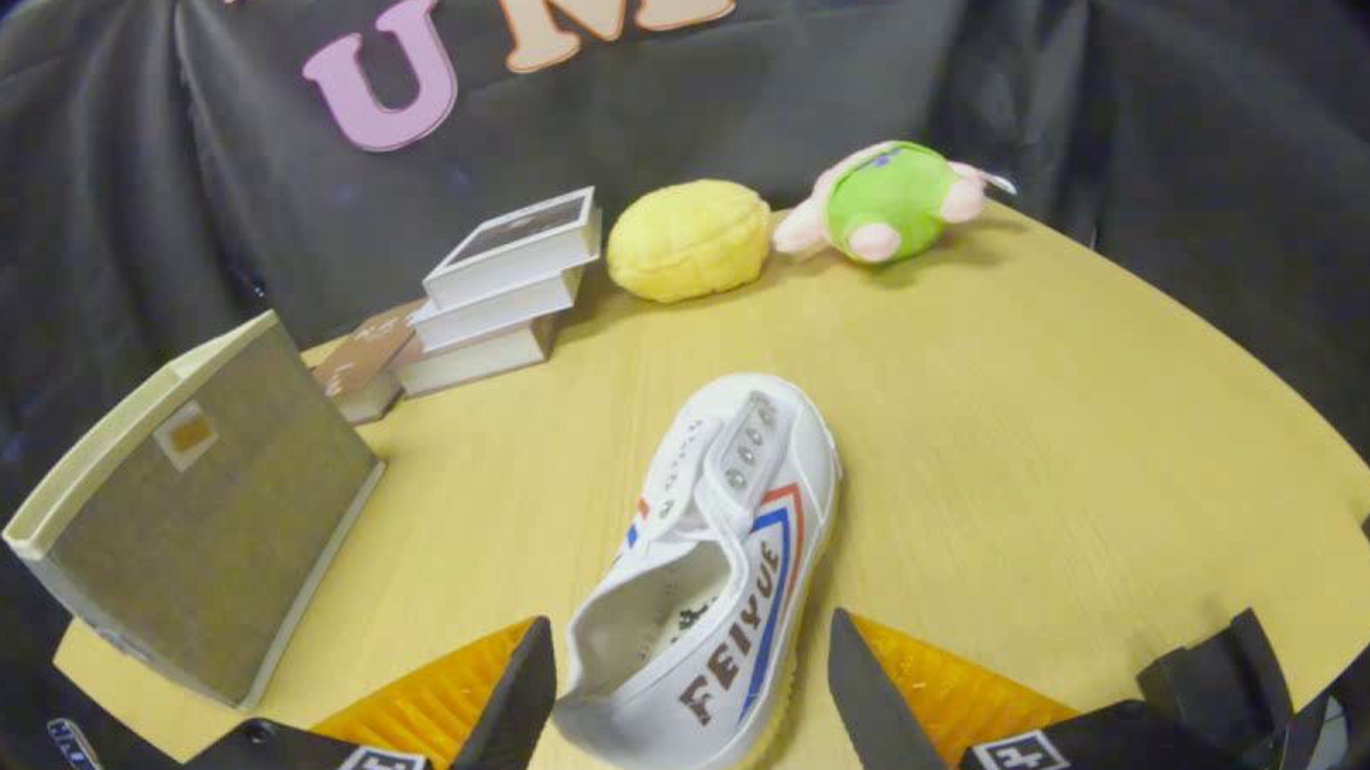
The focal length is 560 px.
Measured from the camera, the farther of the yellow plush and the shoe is the yellow plush.
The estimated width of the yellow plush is 0.16 m.
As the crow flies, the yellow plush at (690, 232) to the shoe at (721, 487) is 0.36 m.
